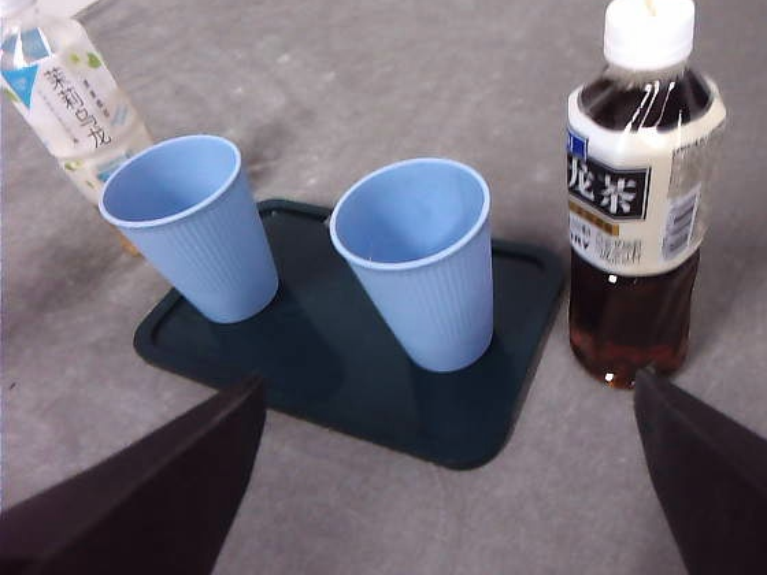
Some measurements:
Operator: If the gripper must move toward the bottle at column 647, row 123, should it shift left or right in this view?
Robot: Right
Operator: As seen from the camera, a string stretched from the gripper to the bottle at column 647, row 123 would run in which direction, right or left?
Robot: Right
